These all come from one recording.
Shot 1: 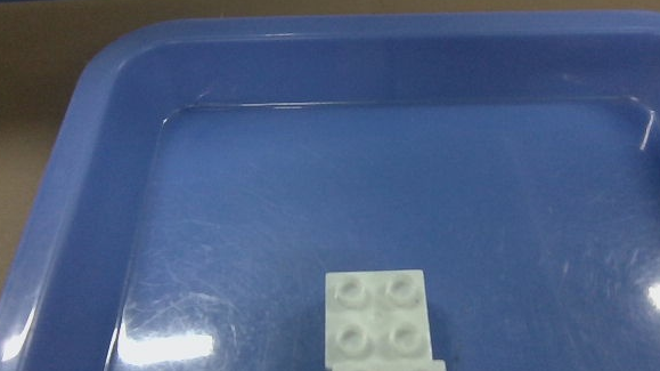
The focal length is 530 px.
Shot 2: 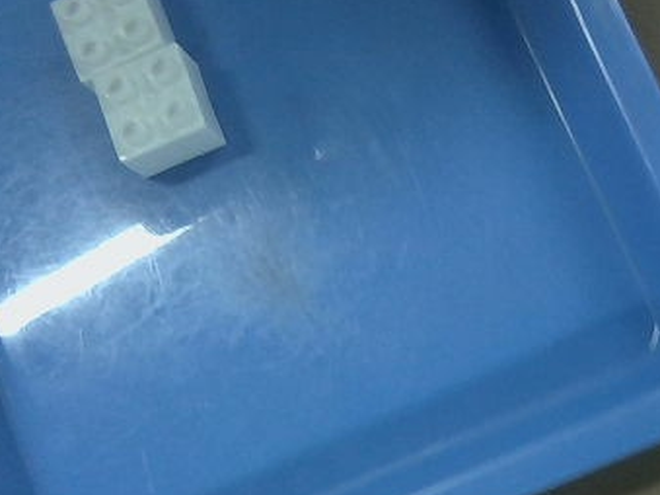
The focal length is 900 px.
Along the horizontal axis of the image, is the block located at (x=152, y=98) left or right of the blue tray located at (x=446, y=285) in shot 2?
left
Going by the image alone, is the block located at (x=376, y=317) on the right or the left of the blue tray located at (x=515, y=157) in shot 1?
left
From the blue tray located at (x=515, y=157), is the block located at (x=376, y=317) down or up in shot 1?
down
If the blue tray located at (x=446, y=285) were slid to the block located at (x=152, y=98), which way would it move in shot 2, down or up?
up
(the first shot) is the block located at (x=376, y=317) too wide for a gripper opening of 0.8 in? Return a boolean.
true
